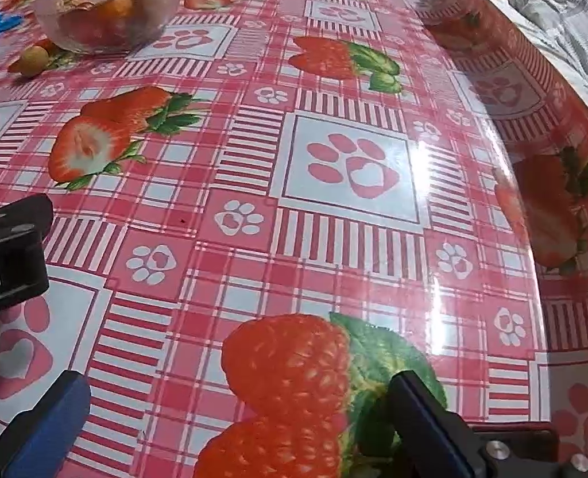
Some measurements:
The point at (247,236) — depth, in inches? 5.6 in.
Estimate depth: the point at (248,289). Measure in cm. 12.8 cm.
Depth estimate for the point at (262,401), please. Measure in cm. 10.6 cm.
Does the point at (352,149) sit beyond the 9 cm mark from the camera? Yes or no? Yes.
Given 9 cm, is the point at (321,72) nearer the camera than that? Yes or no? No.
